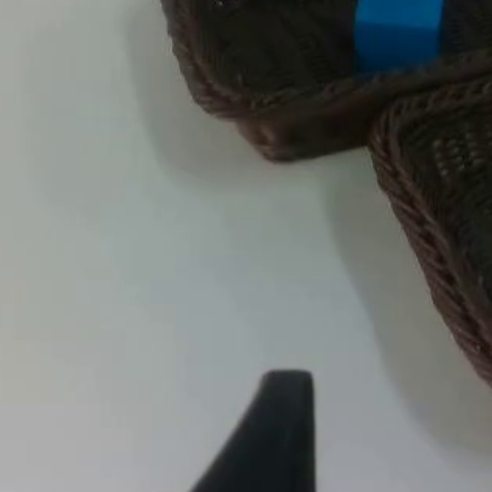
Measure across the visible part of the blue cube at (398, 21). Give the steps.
True size ≈ 4.8 cm
Edge pixels: (355, 18), (439, 24)
Size in pixels = √((439 - 355)² + (24 - 18)²) = 84 px
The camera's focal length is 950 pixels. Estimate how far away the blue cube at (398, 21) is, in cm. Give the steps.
Depth = focal length × true size / size in pixels = 950 × 4.8 / 84 = 54.3 cm
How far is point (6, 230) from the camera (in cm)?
53.3
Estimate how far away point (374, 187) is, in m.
0.549
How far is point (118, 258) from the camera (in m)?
0.518
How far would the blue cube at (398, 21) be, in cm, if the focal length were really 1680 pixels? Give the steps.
Depth = focal length × true size / size in pixels = 1680 × 4.8 / 84 = 96.0 cm
